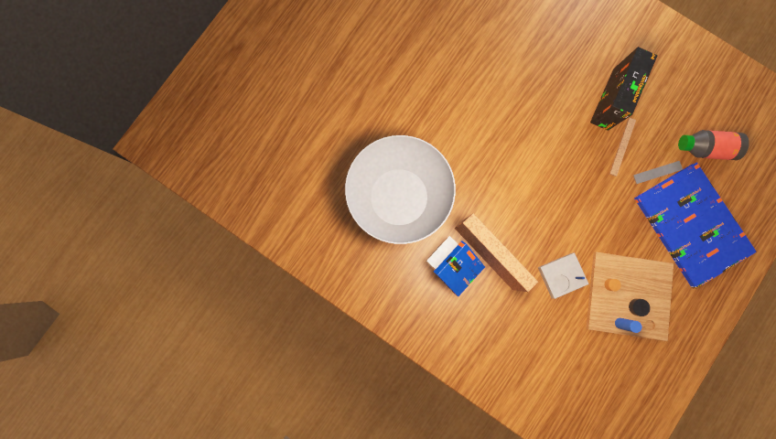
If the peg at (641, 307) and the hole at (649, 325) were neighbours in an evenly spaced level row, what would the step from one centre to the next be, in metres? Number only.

0.040

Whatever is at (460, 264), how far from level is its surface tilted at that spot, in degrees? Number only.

42

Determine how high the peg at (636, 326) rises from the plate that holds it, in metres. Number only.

0.056

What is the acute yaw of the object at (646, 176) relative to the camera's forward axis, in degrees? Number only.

72

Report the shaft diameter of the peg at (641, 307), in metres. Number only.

0.032

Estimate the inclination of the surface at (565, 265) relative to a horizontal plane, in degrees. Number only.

0

